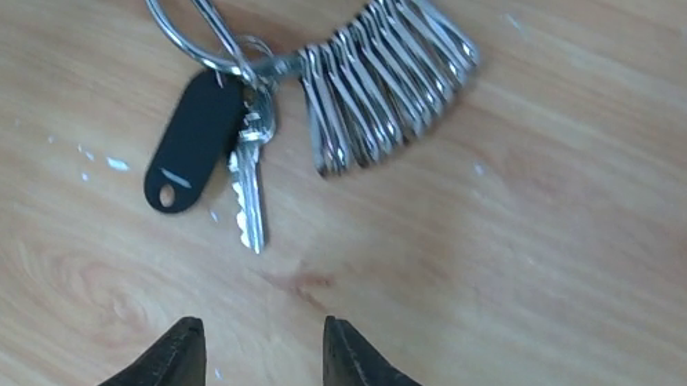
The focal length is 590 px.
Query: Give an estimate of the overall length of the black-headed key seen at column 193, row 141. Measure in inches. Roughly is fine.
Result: 2 in
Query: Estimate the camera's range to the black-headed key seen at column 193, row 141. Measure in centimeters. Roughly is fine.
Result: 18 cm
